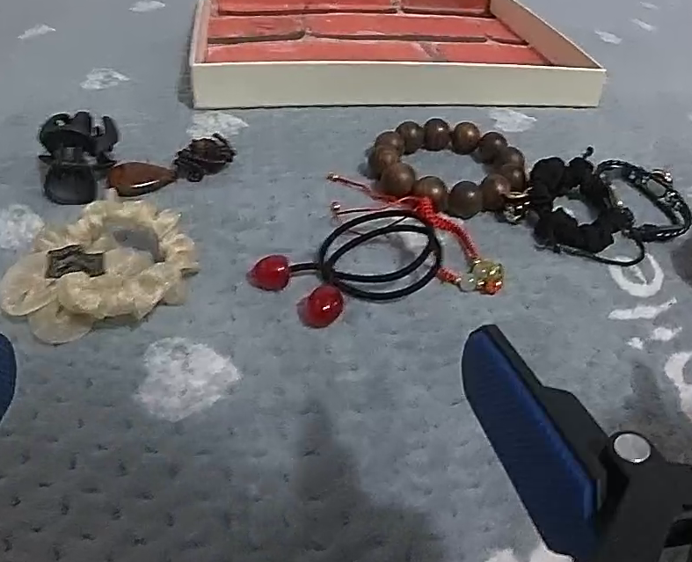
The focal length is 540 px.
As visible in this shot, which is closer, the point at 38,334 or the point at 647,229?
the point at 38,334

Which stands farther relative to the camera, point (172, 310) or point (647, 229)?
point (647, 229)

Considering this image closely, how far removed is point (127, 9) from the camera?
19.79 inches

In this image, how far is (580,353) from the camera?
224 mm

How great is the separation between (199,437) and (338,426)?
0.160ft

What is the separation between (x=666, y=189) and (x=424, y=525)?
262 mm

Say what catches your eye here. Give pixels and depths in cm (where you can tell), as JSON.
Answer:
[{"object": "wooden bead bracelet", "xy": [447, 168]}, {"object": "red brick-pattern floor", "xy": [397, 27], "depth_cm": 49.4}, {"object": "cream scrunchie", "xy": [98, 272], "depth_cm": 21.5}]

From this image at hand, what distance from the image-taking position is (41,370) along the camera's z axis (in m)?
0.19

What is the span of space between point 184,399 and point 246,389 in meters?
0.02

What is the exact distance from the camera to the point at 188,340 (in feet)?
0.69

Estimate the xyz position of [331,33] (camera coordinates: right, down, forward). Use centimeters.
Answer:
(-0.8, -22.8, 47.0)

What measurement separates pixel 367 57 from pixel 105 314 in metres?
0.33

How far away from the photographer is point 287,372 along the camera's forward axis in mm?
206

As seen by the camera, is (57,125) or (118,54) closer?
(57,125)

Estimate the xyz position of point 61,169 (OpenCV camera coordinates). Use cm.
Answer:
(-15.2, -5.7, 25.8)

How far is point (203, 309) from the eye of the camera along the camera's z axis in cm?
22.4

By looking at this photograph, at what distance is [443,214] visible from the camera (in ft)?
0.94

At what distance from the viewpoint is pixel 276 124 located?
346 mm
